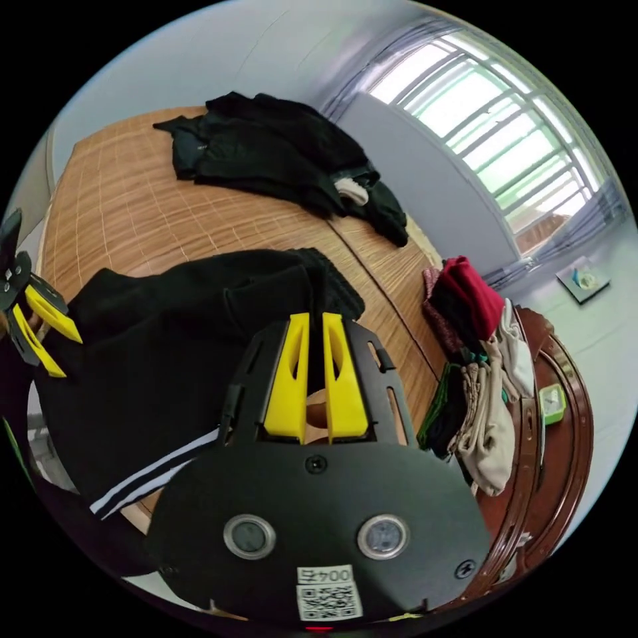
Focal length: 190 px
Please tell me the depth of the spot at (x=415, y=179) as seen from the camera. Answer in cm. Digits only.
126.3
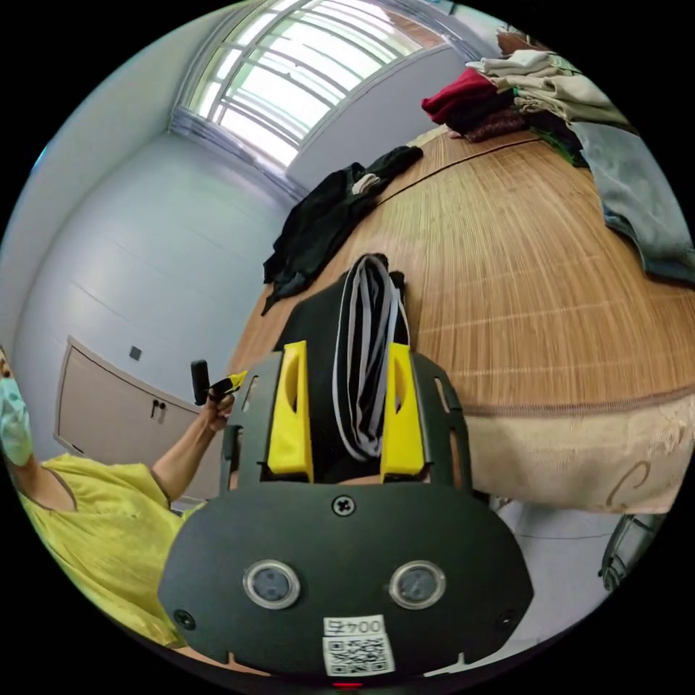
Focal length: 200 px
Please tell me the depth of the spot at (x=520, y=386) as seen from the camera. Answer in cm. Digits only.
15.1
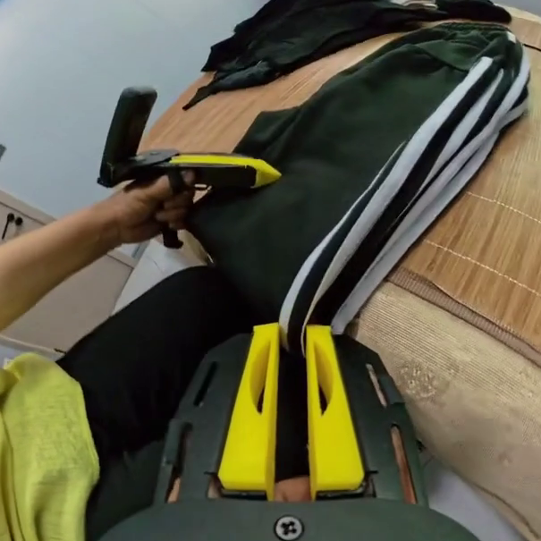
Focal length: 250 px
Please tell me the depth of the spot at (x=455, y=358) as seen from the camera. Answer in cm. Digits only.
12.2
